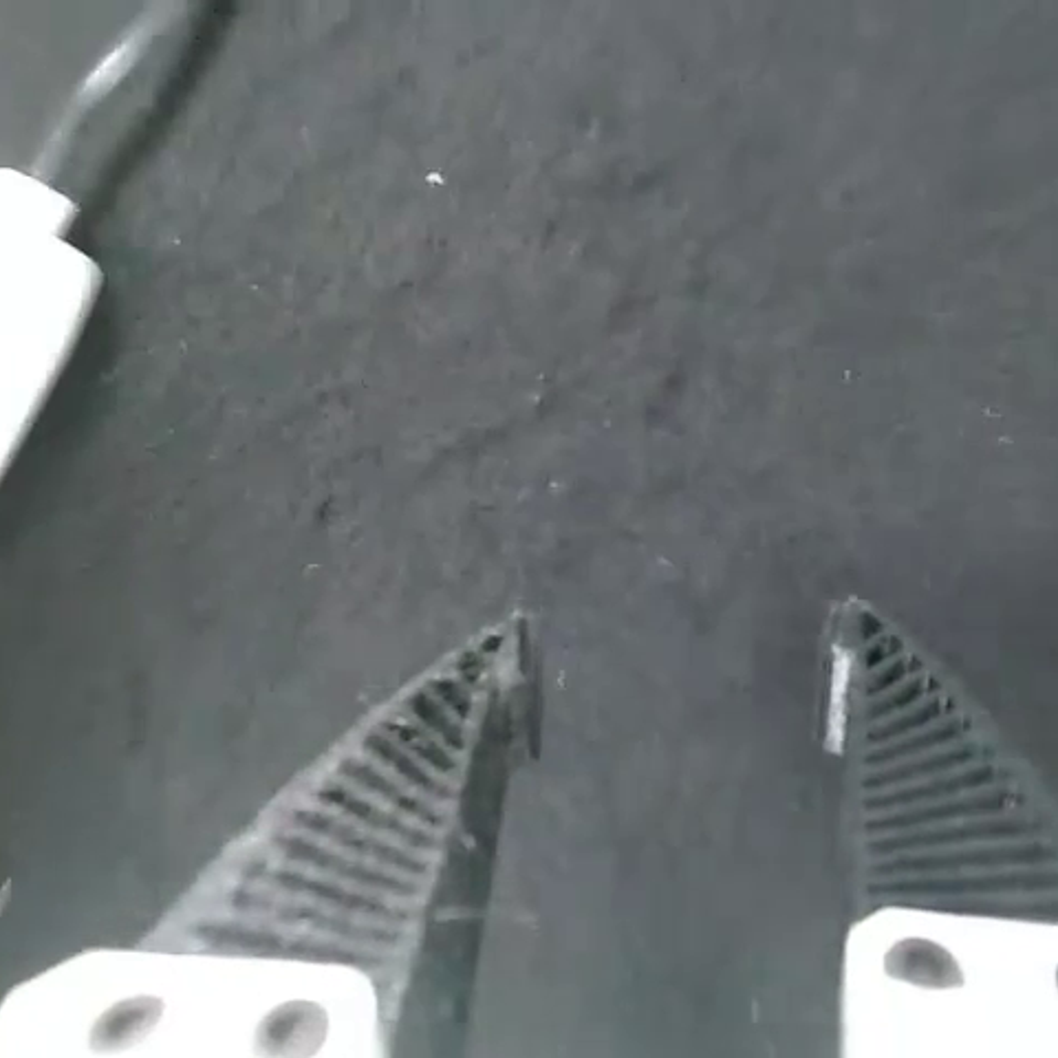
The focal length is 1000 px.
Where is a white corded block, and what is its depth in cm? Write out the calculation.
Position in the image: (16, 287)
Opposite edges: (20, 175), (20, 444)
Span in pixels = 444 - 175 = 269 px
Real span: about 4.7 cm
Distance from the camera = focal length * real span / span in pixels = 1000 * 4.7 / 269 = 17.5 cm
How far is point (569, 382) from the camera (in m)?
0.184
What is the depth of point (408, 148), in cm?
18.6
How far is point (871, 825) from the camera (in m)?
0.094
